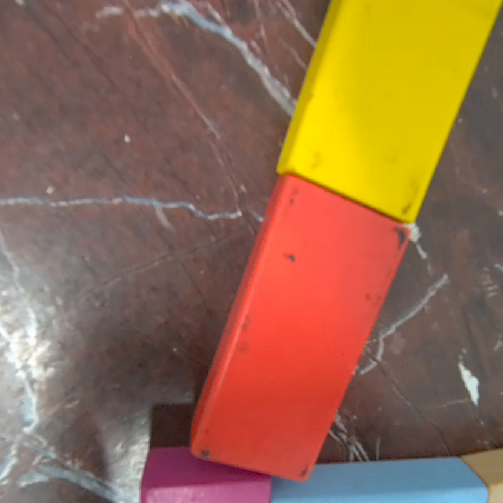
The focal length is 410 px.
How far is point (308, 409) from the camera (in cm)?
9.3
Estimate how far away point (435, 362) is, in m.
0.115
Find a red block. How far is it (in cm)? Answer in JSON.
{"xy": [329, 249], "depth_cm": 8.5}
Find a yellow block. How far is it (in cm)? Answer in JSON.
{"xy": [414, 6], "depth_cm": 7.6}
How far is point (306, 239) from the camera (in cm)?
8.3
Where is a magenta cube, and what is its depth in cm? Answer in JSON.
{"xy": [204, 502], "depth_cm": 9.4}
